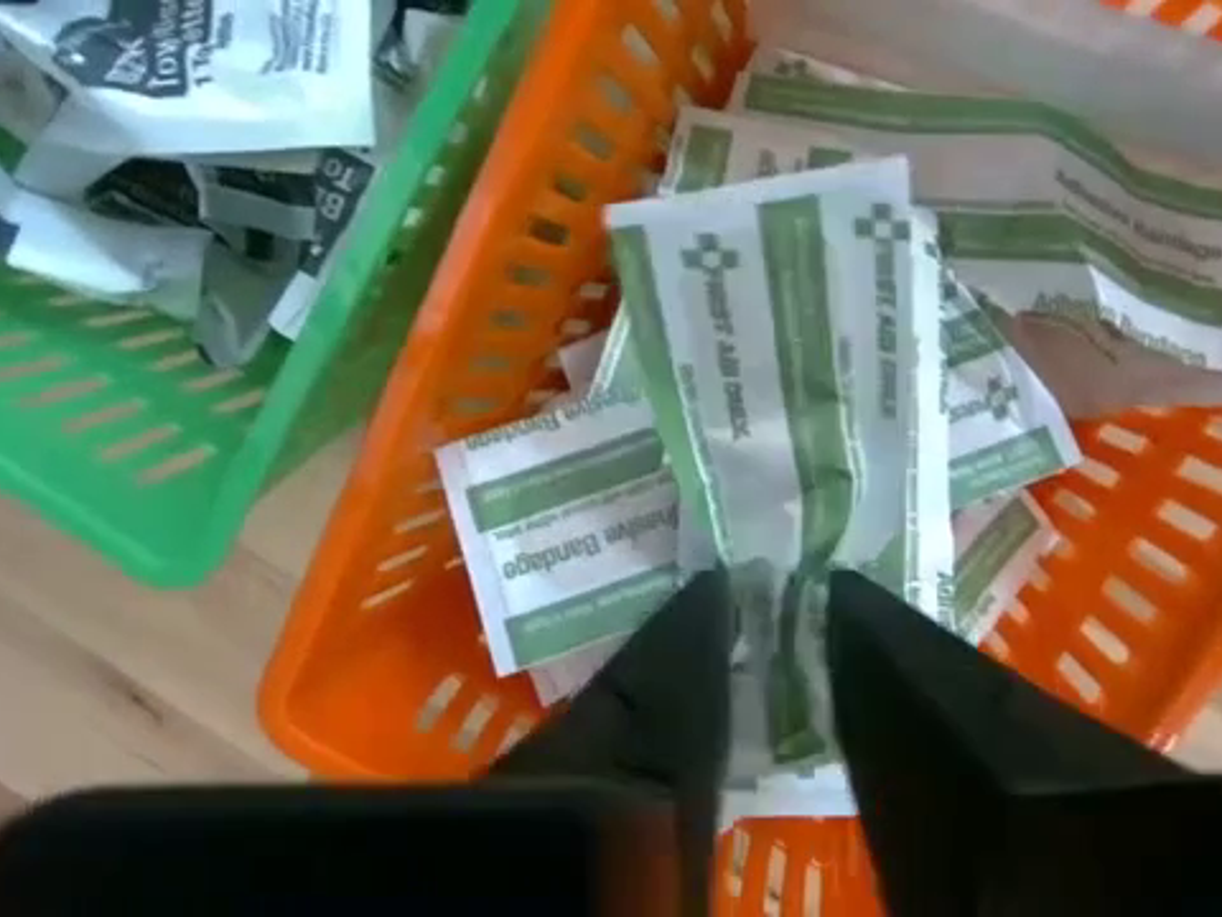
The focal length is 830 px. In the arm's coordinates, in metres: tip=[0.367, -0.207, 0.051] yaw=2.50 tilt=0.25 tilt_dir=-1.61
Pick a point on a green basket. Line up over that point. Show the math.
Green basket: at (49, 383)
Where the gripper would land: (785, 597)
Error right in the picture ≈ -0.118 m
Error up in the picture ≈ 0.026 m
Picture right, in the arm's axes = (cos(yaw), sin(yaw)) = (cos(2.50), sin(2.50)) = (-0.801, 0.598)
Picture up, in the arm's axes = (-sin(yaw), cos(yaw)) = (-0.598, -0.801)
Move = error right × picture right + error up × picture up = -0.118 × (-0.801, 0.598) + 0.026 × (-0.598, -0.801) = (0.079, -0.091) m
Target = tip + move = (0.367, -0.207) + (0.079, -0.091) = (0.446, -0.298) m
Distance to move = √(0.079² + (-0.091)²) = 0.121 m
Lined up already (within 0.02 m)? 0.121 ≥ 0.02, so no
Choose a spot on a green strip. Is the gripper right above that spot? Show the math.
Green strip: at (859, 105)
Where the gripper would land: (785, 597)
Error right in the picture ≈ 0.009 m
Error up in the picture ≈ 0.070 m
Picture right, in the arm's axes = (cos(yaw), sin(yaw)) = (cos(2.50), sin(2.50)) = (-0.801, 0.598)
Picture up, in the arm's axes = (-sin(yaw), cos(yaw)) = (-0.598, -0.801)
Move = error right × picture right + error up × picture up = 0.009 × (-0.801, 0.598) + 0.070 × (-0.598, -0.801) = (-0.049, -0.051) m
Target = tip + move = (0.367, -0.207) + (-0.049, -0.051) = (0.318, -0.258) m
Distance to move = √((-0.049)² + (-0.051)²) = 0.071 m
Lined up (within 0.02 m)? 0.071 ≥ 0.02, so no
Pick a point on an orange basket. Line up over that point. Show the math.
Orange basket: at (1197, 508)
Where the gripper would land: (785, 597)
Error right in the picture ≈ 0.057 m
Error up in the picture ≈ 0.010 m
Picture right, in the arm's axes = (cos(yaw), sin(yaw)) = (cos(2.50), sin(2.50)) = (-0.801, 0.598)
Picture up, in the arm's axes = (-sin(yaw), cos(yaw)) = (-0.598, -0.801)
Move = error right × picture right + error up × picture up = 0.057 × (-0.801, 0.598) + 0.010 × (-0.598, -0.801) = (-0.052, 0.026) m
Target = tip + move = (0.367, -0.207) + (-0.052, 0.026) = (0.315, -0.181) m
Distance to move = √((-0.052)² + 0.026²) = 0.058 m
Lined up already (within 0.02 m)? 0.058 ≥ 0.02, so no
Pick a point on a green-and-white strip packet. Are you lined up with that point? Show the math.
Green-and-white strip packet: at (1095, 240)
Where the gripper would land: (785, 597)
Error right in the picture ≈ 0.043 m
Error up in the picture ≈ 0.048 m
Picture right, in the arm's axes = (cos(yaw), sin(yaw)) = (cos(2.50), sin(2.50)) = (-0.801, 0.598)
Picture up, in the arm's axes = (-sin(yaw), cos(yaw)) = (-0.598, -0.801)
Move = error right × picture right + error up × picture up = 0.043 × (-0.801, 0.598) + 0.048 × (-0.598, -0.801) = (-0.063, -0.013) m
Target = tip + move = (0.367, -0.207) + (-0.063, -0.013) = (0.304, -0.220) m
Distance to move = √((-0.063)² + (-0.013)²) = 0.064 m
Lined up (within 0.02 m)? 0.064 ≥ 0.02, so no
